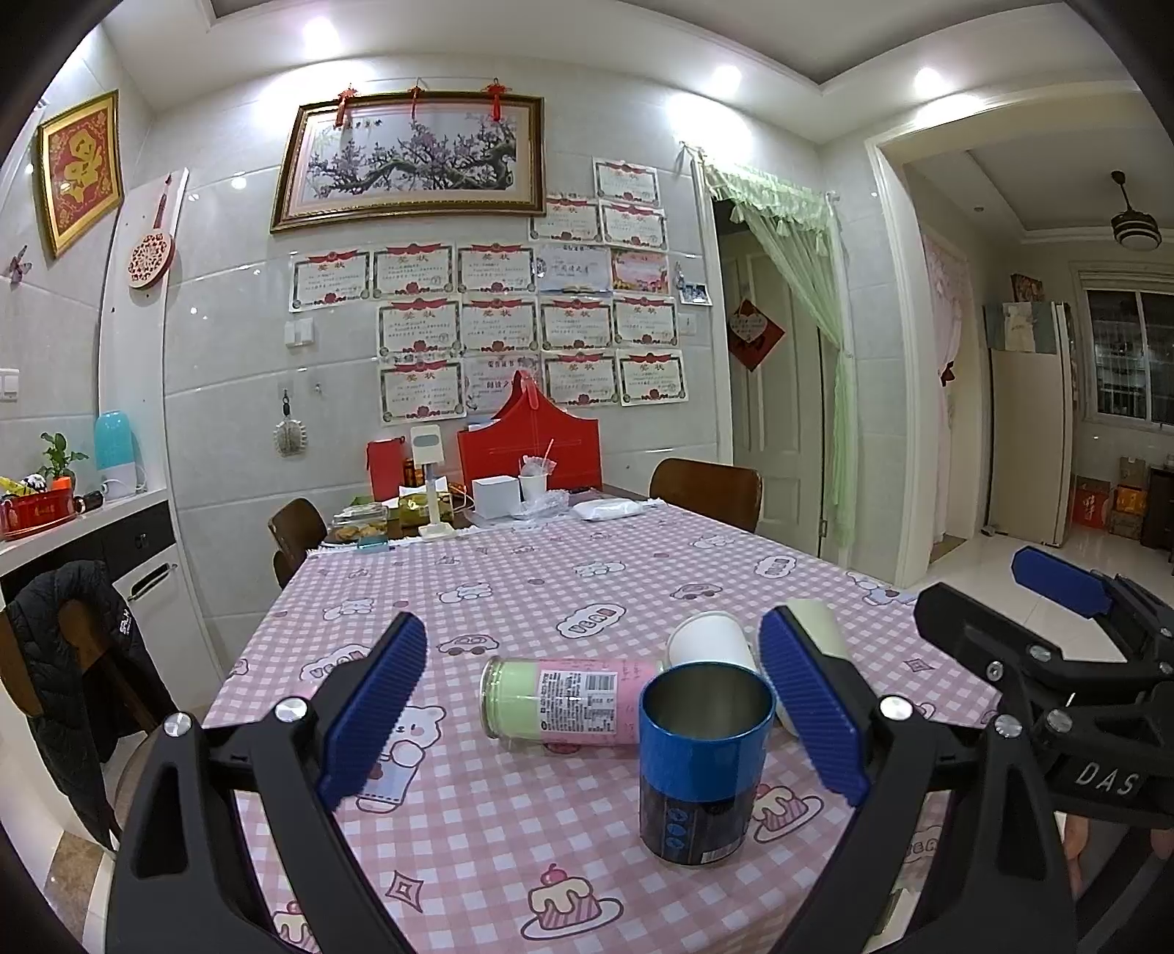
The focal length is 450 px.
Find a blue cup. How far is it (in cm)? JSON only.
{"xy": [706, 717], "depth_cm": 21.9}
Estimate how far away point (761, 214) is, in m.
1.67
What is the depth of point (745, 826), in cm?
18.3
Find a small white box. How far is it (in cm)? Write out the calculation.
Pixel: (495, 494)
Endpoints: (474, 500), (520, 494)
Size in the image = √((520 - 474)² + (500 - 494)²) = 46 px
Physical size ≈ 11.4 cm
Depth = focal length · physical size / size in the image = 450 · 11.4 / 46 = 111.5 cm
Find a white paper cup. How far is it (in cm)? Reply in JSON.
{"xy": [532, 485], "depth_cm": 110.7}
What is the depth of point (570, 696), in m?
0.29
